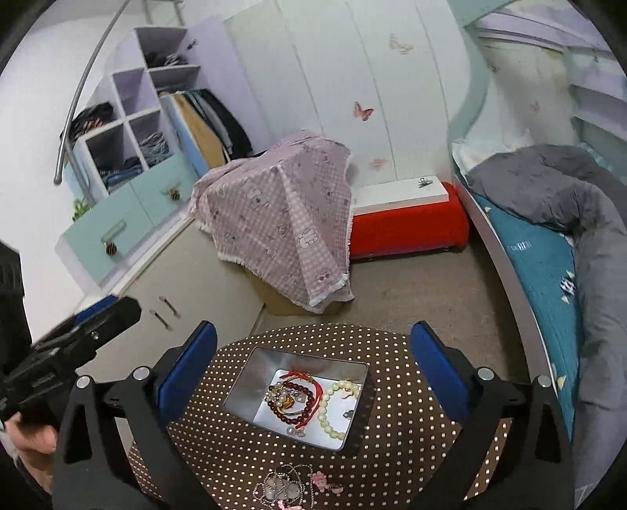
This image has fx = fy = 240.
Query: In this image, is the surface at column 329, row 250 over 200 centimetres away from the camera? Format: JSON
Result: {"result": false}
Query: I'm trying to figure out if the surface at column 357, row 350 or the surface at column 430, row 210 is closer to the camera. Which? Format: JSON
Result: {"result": "surface at column 357, row 350"}
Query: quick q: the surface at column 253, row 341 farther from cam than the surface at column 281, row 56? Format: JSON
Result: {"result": false}
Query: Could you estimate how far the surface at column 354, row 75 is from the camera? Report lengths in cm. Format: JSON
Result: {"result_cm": 111.0}
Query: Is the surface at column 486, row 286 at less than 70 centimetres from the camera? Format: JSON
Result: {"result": false}
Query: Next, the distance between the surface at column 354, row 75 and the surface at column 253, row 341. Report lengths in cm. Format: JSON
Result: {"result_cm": 143.9}
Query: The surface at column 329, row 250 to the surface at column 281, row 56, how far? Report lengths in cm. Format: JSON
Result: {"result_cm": 121.8}
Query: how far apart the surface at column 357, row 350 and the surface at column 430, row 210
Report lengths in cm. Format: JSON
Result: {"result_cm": 110.6}
